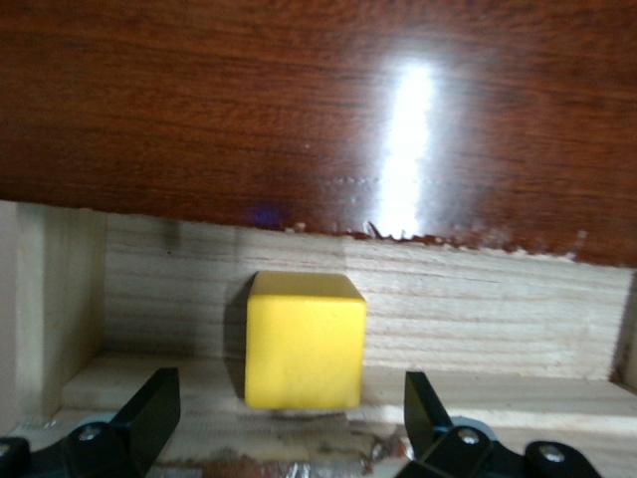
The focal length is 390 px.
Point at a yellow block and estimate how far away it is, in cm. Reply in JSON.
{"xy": [306, 318], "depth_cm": 16.3}
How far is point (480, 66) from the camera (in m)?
0.120
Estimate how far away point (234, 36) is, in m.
0.111
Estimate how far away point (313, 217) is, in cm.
11.8
